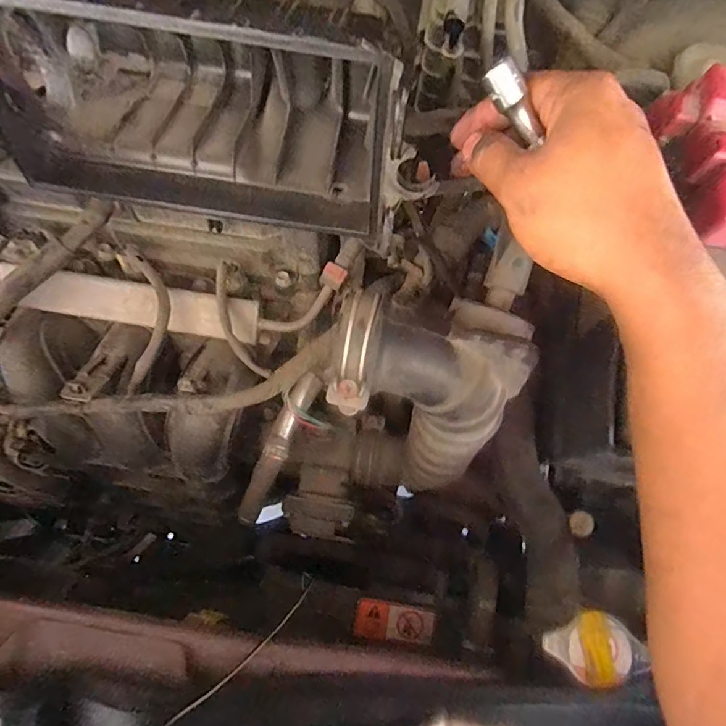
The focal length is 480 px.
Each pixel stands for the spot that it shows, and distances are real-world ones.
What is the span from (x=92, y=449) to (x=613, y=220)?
421mm

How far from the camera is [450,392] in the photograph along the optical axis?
267 millimetres

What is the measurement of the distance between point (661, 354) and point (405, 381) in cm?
12.2

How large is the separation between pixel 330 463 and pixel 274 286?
16.8 cm

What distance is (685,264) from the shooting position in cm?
18.9

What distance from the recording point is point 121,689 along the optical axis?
26.4 cm

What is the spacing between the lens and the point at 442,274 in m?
0.410

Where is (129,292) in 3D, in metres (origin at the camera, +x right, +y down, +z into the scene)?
(-0.181, -0.054, 0.384)

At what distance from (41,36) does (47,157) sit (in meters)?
0.078

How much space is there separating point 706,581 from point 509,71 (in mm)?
245

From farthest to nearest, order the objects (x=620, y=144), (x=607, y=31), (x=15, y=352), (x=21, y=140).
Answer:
(x=607, y=31) > (x=15, y=352) > (x=21, y=140) > (x=620, y=144)

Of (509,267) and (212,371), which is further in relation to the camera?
(212,371)

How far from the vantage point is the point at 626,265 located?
200 mm

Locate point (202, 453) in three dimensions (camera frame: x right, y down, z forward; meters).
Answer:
(-0.126, 0.072, 0.381)

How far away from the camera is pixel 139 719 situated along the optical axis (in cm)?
26.1

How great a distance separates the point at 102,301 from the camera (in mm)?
383

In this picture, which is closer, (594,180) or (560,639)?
(594,180)

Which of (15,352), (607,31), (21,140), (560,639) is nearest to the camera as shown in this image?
(560,639)

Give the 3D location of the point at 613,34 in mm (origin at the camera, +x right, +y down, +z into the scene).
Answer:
(226, -294, 432)

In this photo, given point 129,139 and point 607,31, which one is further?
point 607,31

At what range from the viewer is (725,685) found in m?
0.181

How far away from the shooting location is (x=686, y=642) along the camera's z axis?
0.646 ft

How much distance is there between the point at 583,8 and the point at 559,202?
1.142 feet
